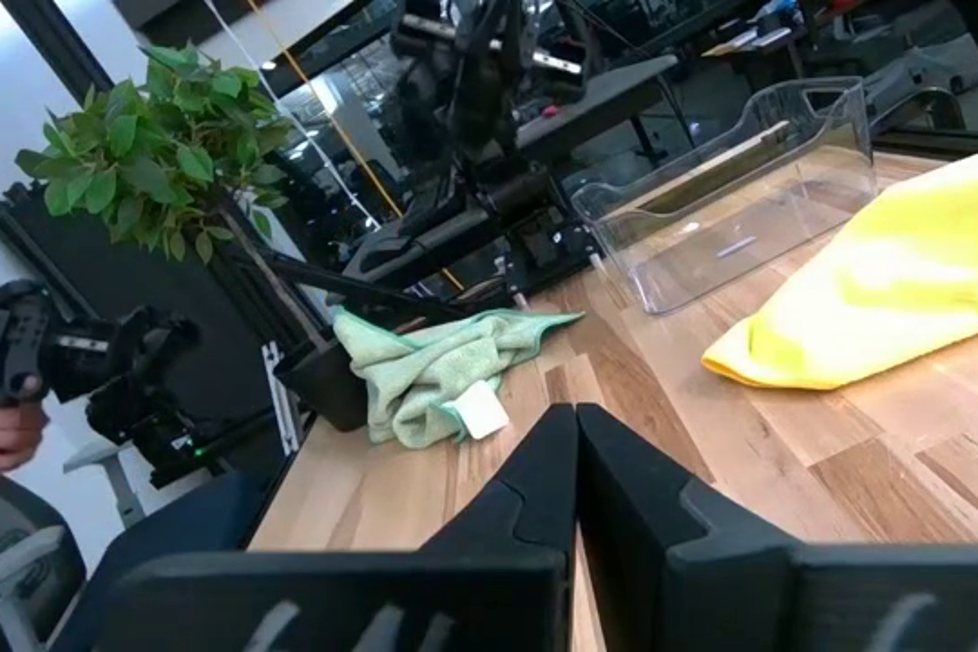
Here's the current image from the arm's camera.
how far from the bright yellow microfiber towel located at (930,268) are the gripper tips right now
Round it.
roughly 41 cm
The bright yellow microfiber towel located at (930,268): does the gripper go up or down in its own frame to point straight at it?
down
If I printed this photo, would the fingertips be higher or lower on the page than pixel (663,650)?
higher
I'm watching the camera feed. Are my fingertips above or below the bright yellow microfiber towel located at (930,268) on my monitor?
below
